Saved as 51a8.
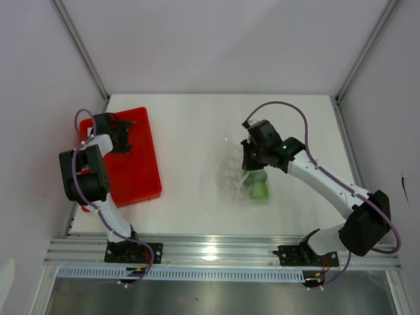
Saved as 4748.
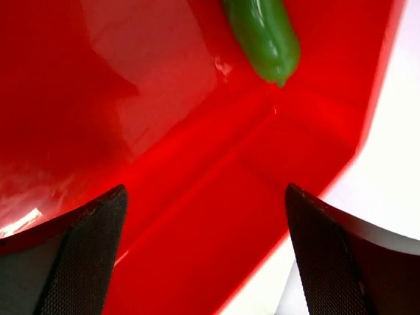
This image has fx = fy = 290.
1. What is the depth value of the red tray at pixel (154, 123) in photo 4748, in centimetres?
17.4
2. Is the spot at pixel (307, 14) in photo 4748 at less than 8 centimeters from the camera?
No
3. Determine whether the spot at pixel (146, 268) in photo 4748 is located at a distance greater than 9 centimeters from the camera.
Yes
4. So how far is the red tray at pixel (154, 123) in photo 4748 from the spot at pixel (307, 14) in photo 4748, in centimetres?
11.6
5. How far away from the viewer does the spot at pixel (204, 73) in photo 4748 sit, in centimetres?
18.1
